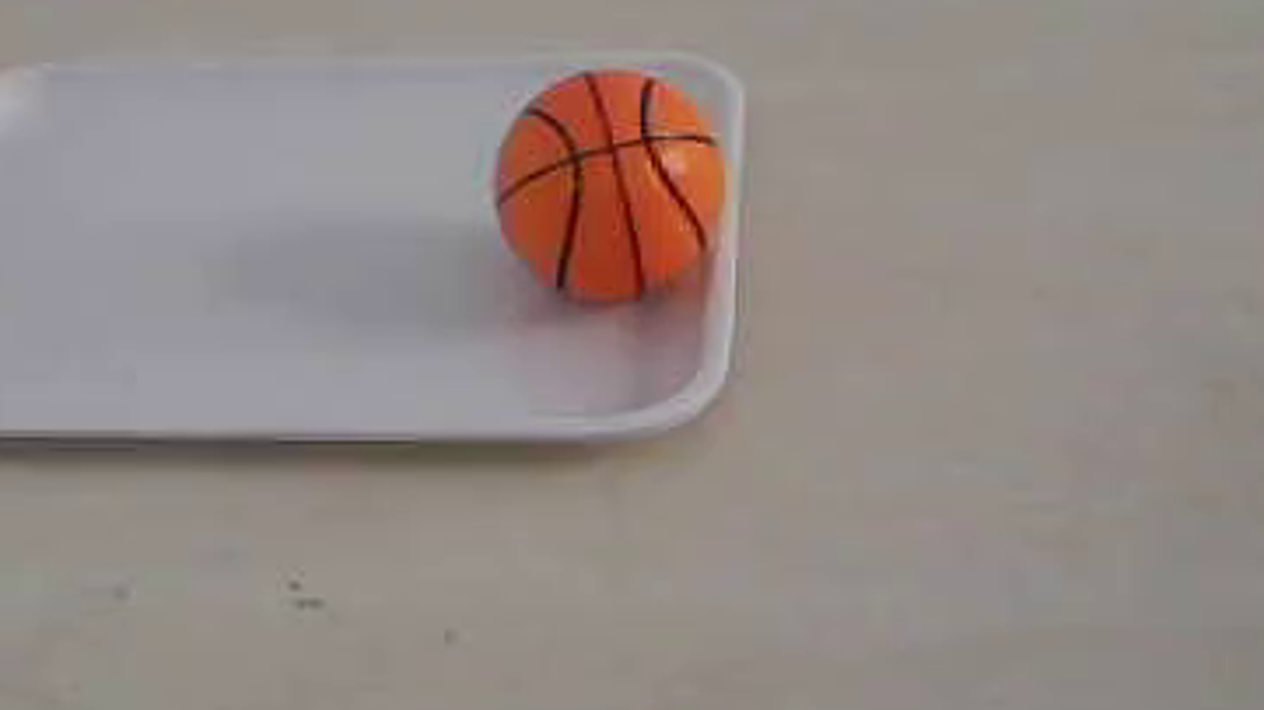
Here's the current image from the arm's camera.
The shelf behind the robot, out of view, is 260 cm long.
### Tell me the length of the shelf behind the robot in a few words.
260 cm long

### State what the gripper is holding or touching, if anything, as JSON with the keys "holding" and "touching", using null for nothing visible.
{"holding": null, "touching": null}

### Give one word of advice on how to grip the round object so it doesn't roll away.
Firmly

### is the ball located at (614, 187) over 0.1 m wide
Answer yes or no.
No

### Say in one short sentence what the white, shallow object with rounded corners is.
It is a white tray.

